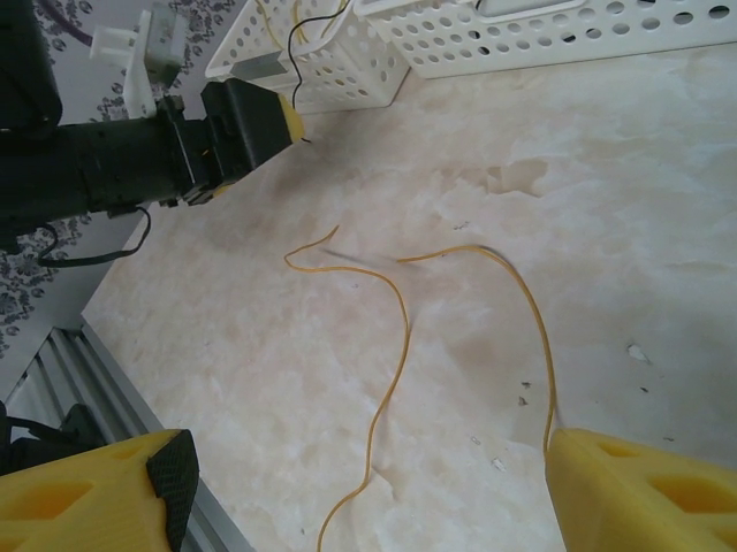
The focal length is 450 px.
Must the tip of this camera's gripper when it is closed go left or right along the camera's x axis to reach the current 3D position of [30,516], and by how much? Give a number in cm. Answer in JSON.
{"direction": "left", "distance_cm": 5.0}

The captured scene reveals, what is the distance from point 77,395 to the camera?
1.659 feet

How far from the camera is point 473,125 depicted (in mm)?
320

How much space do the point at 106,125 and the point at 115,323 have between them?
32.7 centimetres

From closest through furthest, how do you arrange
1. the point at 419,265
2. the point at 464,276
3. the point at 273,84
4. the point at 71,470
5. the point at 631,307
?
the point at 71,470
the point at 631,307
the point at 464,276
the point at 419,265
the point at 273,84

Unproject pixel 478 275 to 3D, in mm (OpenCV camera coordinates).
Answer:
(64, -3, 265)

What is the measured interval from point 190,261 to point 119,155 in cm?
22.8

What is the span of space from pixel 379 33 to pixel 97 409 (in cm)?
44.9

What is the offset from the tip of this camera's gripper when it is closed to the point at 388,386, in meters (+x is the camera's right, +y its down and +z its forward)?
(0.011, 0.028, 0.175)

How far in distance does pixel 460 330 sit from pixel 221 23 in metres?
0.66

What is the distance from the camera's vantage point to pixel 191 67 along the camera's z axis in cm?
67.3

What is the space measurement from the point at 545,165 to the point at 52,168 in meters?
0.28

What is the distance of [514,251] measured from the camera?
0.846ft

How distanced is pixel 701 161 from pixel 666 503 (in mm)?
216

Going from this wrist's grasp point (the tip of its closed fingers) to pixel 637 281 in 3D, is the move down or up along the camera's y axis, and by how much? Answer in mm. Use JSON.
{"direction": "up", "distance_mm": 35}

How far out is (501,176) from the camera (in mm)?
286

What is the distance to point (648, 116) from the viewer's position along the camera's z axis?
0.24 metres

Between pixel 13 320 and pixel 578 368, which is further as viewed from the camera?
pixel 13 320

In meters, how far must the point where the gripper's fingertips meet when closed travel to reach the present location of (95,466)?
0.05

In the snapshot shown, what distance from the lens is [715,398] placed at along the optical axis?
177mm

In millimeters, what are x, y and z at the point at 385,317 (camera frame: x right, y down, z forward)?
(11, 24, 292)

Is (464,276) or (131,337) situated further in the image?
(131,337)

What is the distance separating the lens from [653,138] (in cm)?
23.7

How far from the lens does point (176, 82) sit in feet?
2.18

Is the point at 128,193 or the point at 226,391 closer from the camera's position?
the point at 128,193

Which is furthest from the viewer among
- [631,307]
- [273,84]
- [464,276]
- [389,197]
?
[273,84]

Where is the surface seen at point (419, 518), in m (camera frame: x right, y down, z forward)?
(0.025, 0.118, 0.224)
